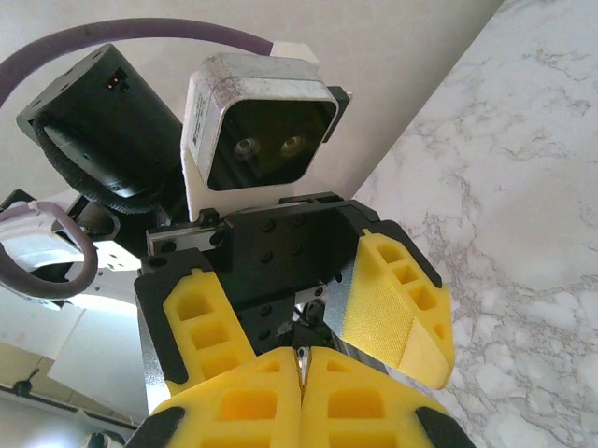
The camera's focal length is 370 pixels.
Operator: Checking: how far is the spot at (81, 21) from my camera right now?
Robot: 539mm
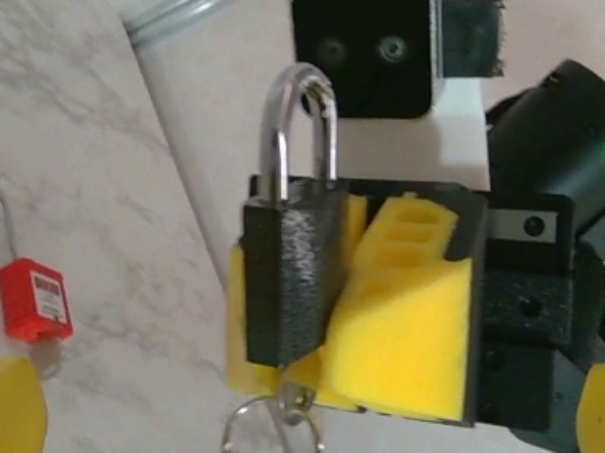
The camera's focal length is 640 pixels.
Operator: Checking: how far is the spot at (545, 72) from my camera right now?
Robot: 786mm
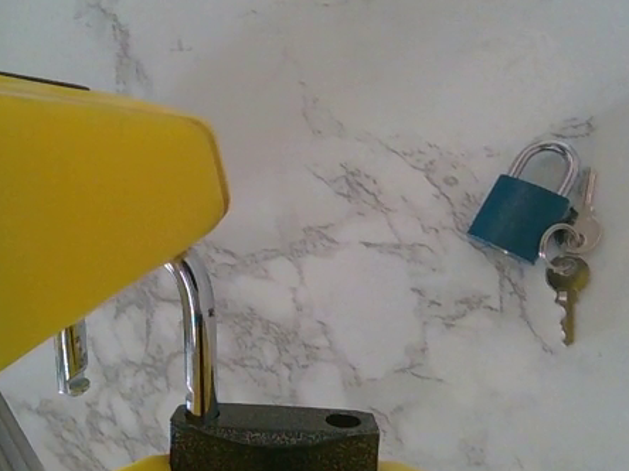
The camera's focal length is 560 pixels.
Operator: Checking: how far is the spot at (24, 57) from my camera right now?
Robot: 361mm
